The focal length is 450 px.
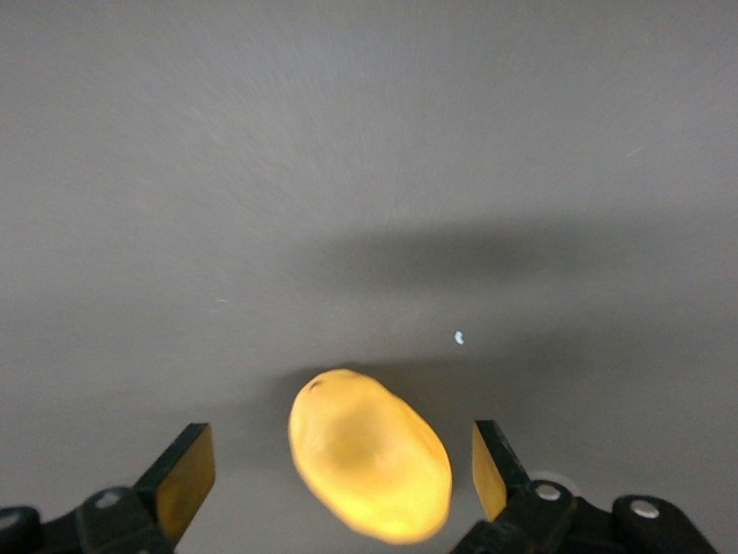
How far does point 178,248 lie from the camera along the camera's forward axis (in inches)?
8.82

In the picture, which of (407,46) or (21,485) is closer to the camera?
(407,46)

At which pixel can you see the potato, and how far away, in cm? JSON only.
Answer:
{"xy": [369, 457], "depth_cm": 19.5}

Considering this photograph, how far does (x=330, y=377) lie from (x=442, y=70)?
0.508ft

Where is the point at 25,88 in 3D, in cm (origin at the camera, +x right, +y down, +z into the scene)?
(-16.3, -9.1, 20.9)

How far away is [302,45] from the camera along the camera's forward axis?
0.204 m

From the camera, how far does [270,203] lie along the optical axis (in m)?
0.219

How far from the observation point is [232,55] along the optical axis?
0.205m

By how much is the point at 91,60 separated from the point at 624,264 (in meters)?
0.274

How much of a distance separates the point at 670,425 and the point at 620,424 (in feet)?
0.088

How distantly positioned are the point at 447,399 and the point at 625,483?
0.113m

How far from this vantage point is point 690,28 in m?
0.200

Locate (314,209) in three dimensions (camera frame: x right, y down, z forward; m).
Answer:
(-0.029, -0.035, 0.219)

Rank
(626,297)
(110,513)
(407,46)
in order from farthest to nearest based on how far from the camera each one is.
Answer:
(626,297) → (407,46) → (110,513)

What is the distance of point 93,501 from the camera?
104 mm

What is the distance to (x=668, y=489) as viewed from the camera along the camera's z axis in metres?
0.248

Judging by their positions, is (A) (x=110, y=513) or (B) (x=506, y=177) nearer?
(A) (x=110, y=513)

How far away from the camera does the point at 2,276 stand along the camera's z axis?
228mm
